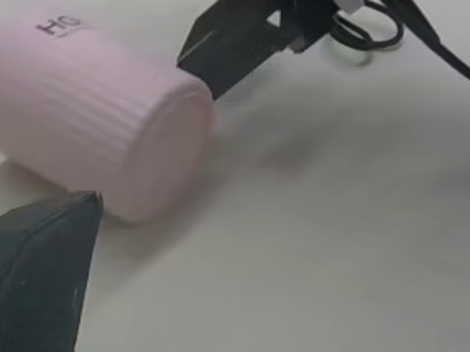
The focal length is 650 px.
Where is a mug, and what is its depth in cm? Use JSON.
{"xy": [89, 96], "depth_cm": 29.7}
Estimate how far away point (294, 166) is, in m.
0.37
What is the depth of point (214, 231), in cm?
33.0
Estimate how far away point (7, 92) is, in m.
0.31
